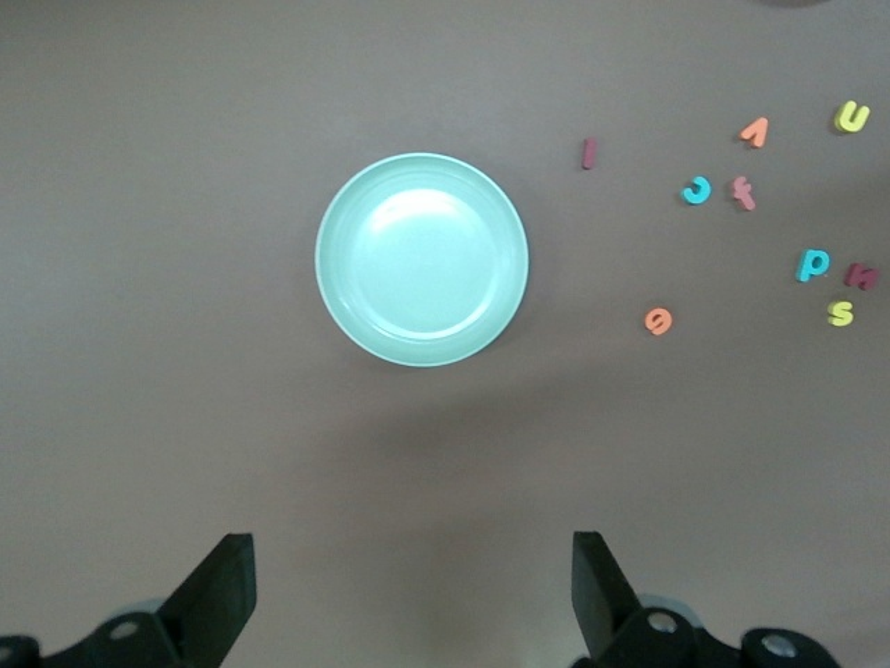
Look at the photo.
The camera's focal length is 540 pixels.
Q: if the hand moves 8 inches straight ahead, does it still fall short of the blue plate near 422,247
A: Yes
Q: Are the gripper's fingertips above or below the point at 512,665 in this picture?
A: Above
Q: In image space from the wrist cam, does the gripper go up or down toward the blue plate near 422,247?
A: up
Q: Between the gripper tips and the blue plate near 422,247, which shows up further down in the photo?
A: The gripper tips
